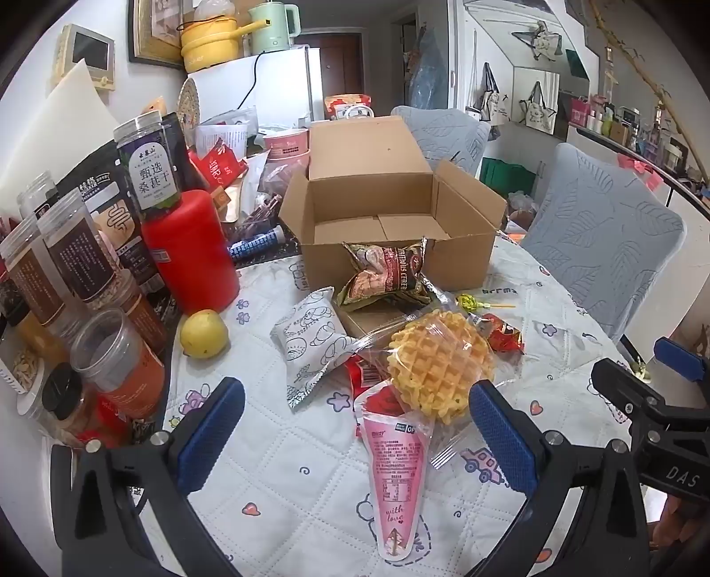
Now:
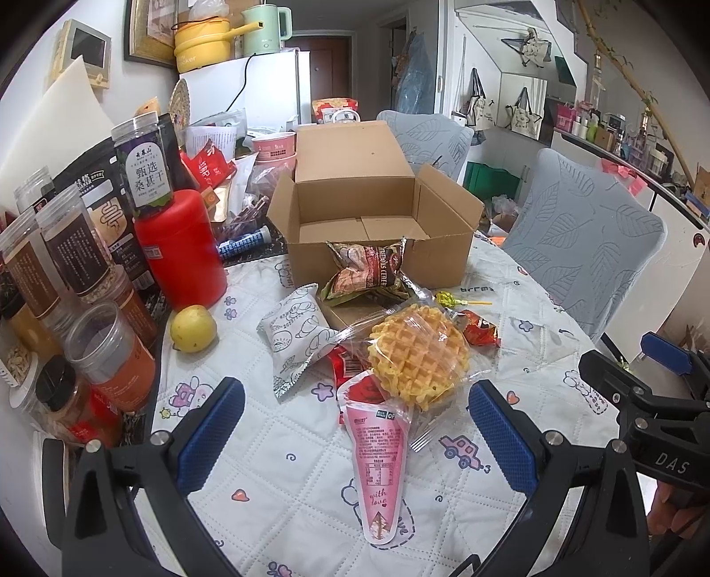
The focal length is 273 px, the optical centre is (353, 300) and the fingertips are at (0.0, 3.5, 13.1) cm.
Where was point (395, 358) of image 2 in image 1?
[417, 369]
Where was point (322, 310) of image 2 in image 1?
[338, 316]
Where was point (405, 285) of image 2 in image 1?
[426, 289]
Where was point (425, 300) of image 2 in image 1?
[447, 305]
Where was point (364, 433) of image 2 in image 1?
[381, 447]
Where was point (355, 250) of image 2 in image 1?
[373, 251]
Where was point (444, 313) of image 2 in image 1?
[468, 318]
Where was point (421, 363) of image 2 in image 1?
[444, 375]
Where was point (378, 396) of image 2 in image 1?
[397, 408]
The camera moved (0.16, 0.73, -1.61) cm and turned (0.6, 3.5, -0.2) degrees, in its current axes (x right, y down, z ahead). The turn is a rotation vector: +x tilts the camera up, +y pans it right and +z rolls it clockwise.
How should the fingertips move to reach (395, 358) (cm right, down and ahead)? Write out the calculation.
In image 1: (417, 369)
Lens distortion: too large to triangulate
Depth ~ 21.0 cm
Right of the camera ~ 3.3 cm
Down from the camera ~ 4.6 cm
From the fingertips = (right, down, depth) - fingertips = (3.3, 4.6, 21.0) - (0.0, 3.5, 13.1) = (3.3, 1.1, 7.9) cm
Between the fingers? no
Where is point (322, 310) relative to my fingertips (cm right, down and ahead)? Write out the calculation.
In image 1: (338, 316)
Lens distortion: small
Without the rotation = (338, 316) rotated by (-0.6, -3.5, 0.2) degrees = (321, 319)
Parallax in y = 319 - 310 = 9 px, too small to triangulate
Depth ~ 28.6 cm
Right of the camera = (x - centre x) * depth / focal length = (322 - 353) * 28.6 / 273 = -3.2 cm
Down from the camera = (y - centre y) * depth / focal length = (310 - 300) * 28.6 / 273 = 1.0 cm
From the fingertips = (right, down, depth) - fingertips = (-3.2, 1.0, 28.6) - (0.0, 3.5, 13.1) = (-3.2, -2.5, 15.5) cm
Between the fingers? no
